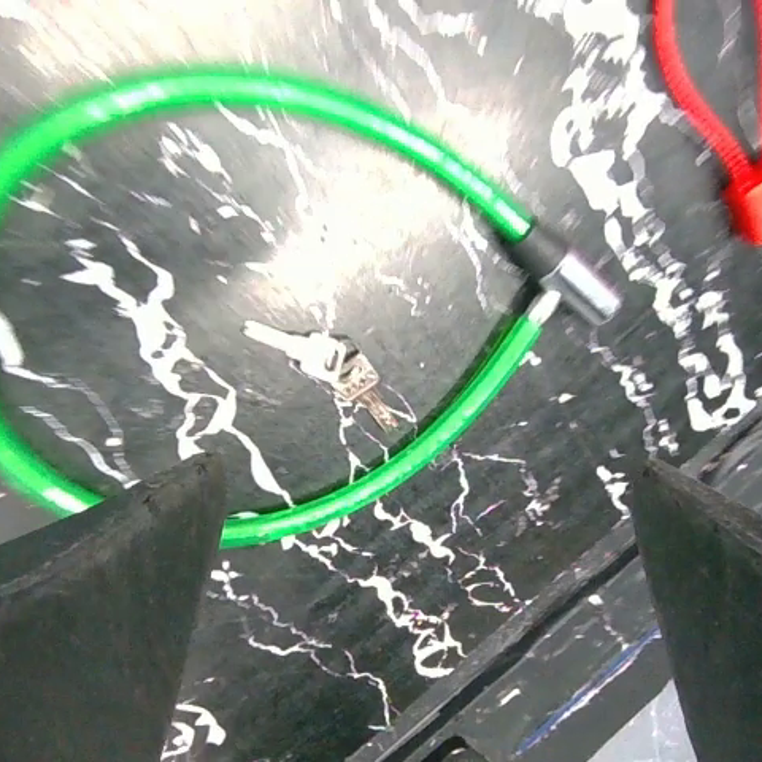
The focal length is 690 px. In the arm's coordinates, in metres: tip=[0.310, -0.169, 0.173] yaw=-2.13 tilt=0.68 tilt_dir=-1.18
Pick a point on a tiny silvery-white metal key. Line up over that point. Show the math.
Tiny silvery-white metal key: at (316, 350)
Where the gripper would land: (276, 323)
Gap right in the picture ≈ 0.015 m
Gap up in the picture ≈ -0.013 m
Picture right, in the arm's axes = (cos(yaw), sin(yaw)) = (cos(-2.13), sin(-2.13)) = (-0.531, -0.848)
Picture up, in the arm's axes = (-sin(yaw), cos(yaw)) = (0.848, -0.531)
Move = gap right * picture right + gap up * picture up = 0.015 * (-0.531, -0.848) + (-0.013) * (0.848, -0.531) = (-0.019, -0.006) m
New position = tip + move = (0.310, -0.169) + (-0.019, -0.006) = (0.291, -0.175) m
Distance to move = sqrt((-0.019)^2 + (-0.006)^2) = 0.01992 m
Lined up to begin with (within 0.02 m)? 0.01992 < 0.02, so yes
